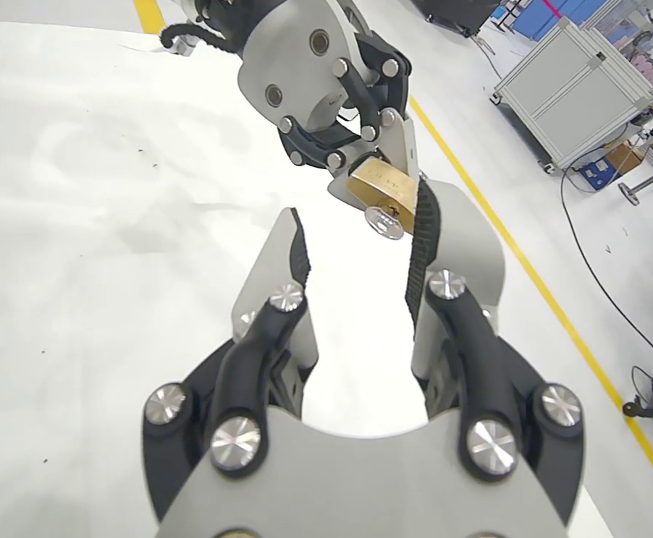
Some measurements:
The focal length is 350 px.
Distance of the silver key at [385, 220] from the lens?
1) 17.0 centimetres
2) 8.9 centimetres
1
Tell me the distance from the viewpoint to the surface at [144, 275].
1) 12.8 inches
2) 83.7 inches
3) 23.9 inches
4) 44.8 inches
1
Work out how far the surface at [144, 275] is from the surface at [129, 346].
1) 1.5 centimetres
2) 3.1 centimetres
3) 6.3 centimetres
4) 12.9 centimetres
3
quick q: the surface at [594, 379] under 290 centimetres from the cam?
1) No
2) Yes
2
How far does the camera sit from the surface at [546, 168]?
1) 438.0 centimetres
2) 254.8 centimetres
2
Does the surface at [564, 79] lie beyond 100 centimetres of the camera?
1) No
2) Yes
2
